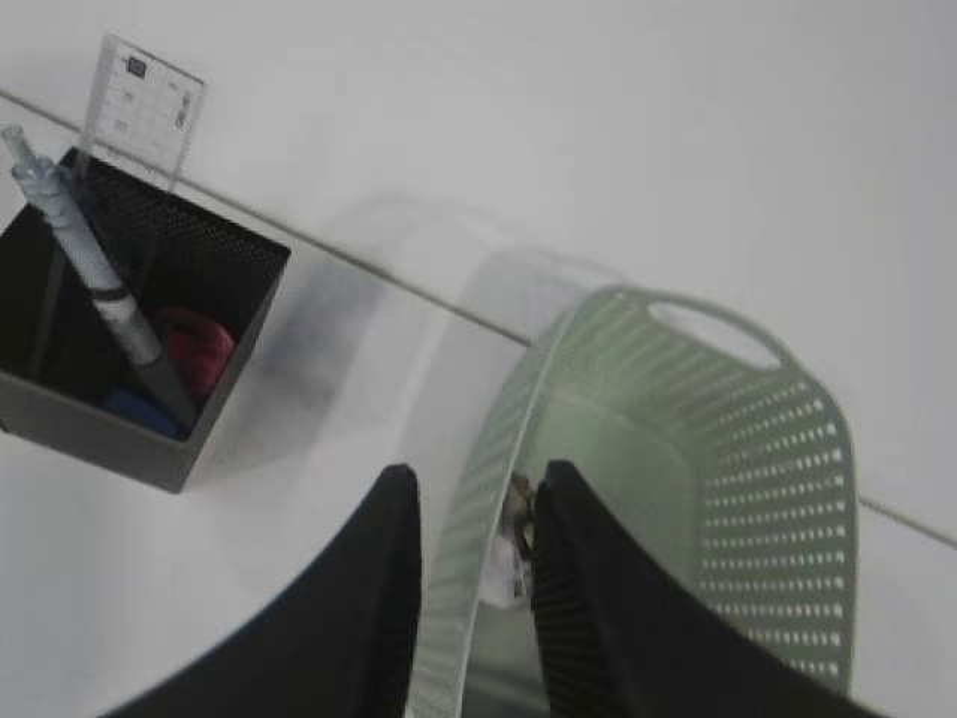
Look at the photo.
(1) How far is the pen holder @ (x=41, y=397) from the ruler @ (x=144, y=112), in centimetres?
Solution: 8.6 centimetres.
